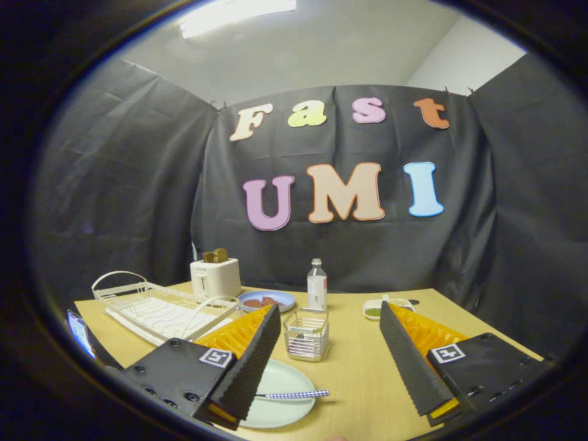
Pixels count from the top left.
- Give me the range from the camera to the spot at 169,258. (Unit: mm) Answer in JSON.
- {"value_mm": 984}
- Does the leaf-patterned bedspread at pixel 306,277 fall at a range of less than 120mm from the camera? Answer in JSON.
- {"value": null}
- At what distance from the camera does the spot at 352,306 appear, in mm? Answer in JSON.
- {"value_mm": 572}
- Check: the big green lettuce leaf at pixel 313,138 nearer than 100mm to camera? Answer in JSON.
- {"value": null}
- Estimate depth: the table at pixel 358,373. (Unit: mm) Answer in JSON.
- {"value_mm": 238}
